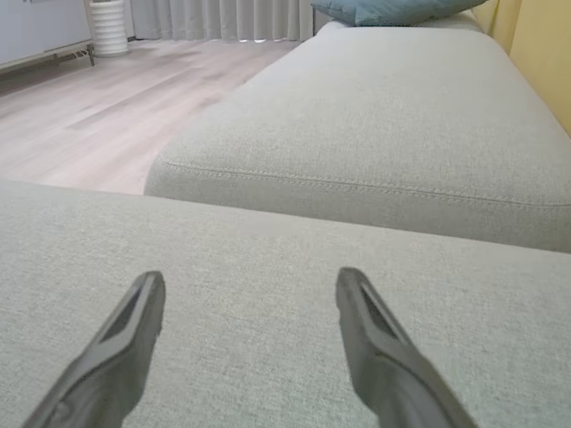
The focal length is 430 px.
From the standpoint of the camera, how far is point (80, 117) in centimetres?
187.2

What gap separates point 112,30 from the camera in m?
3.11

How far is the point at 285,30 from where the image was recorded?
357.1cm

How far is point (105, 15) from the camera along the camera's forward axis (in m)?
3.03

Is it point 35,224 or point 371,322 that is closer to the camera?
point 371,322

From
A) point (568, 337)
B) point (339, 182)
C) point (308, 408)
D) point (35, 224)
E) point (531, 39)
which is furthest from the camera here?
point (531, 39)

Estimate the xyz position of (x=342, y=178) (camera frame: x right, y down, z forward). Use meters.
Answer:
(0.063, -0.039, 0.497)

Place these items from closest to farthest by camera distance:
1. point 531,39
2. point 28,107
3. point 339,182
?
point 339,182
point 531,39
point 28,107

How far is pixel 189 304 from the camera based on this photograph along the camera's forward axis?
0.771 ft

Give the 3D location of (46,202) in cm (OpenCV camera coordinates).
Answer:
(-22.1, -1.1, 37.7)

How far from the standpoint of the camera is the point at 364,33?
1.28 meters

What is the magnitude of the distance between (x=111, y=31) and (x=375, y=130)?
3148 mm

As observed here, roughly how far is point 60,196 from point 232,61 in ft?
8.75

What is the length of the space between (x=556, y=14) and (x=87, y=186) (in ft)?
3.98

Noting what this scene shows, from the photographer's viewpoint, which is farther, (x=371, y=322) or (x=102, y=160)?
(x=102, y=160)

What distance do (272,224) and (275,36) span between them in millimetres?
3591

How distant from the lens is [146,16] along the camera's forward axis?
150.14 inches

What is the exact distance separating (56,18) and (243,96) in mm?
2451

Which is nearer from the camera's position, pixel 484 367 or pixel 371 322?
pixel 371 322

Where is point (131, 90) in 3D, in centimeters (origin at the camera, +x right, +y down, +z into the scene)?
(-82.2, -66.1, 226.4)

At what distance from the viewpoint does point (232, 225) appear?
33.6 cm

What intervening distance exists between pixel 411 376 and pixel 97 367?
0.187ft

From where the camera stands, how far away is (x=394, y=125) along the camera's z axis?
22.00 inches
